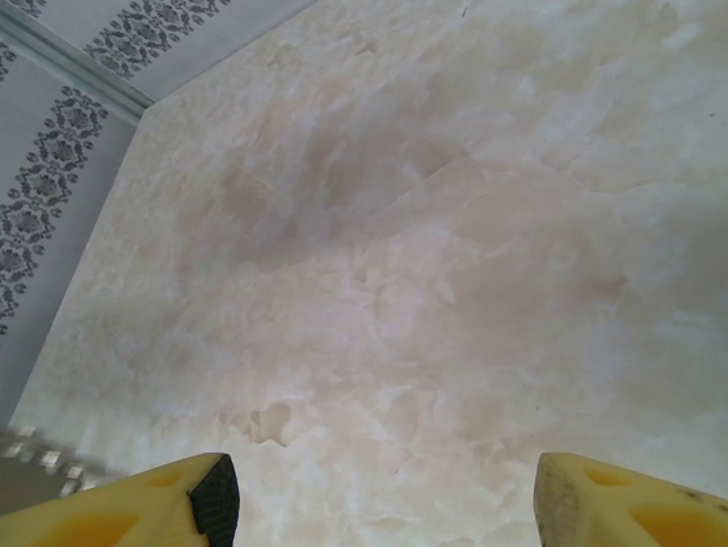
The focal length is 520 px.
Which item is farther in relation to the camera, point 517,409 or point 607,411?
point 517,409

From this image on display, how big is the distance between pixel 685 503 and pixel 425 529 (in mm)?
182

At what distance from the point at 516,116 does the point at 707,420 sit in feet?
0.620

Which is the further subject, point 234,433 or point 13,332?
point 13,332

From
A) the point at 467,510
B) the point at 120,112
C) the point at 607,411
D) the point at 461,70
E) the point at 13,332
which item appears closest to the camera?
the point at 607,411

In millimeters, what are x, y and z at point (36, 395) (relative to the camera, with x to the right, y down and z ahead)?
(-399, 149, 633)

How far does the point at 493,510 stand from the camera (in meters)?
0.212

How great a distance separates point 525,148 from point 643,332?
12.4cm

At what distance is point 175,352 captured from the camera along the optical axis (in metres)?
0.448

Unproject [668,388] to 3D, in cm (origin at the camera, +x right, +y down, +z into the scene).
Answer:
(11.4, 4.3, 18.8)

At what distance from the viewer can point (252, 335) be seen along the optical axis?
14.99 inches

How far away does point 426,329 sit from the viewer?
10.86 inches

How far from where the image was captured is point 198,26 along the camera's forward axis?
677 mm

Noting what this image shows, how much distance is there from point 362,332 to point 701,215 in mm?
182

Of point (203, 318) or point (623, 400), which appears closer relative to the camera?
point (623, 400)

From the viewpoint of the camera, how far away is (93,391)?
52.7 cm

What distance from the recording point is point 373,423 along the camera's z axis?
27.4cm

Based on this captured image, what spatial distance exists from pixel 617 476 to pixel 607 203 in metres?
0.185

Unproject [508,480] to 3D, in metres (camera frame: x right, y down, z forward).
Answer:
(0.061, 0.088, 0.214)

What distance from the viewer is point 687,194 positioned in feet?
0.695

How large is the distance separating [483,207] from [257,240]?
0.212 metres

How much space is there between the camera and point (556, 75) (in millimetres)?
287

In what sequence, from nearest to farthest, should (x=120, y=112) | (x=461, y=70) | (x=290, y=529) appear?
(x=290, y=529)
(x=461, y=70)
(x=120, y=112)
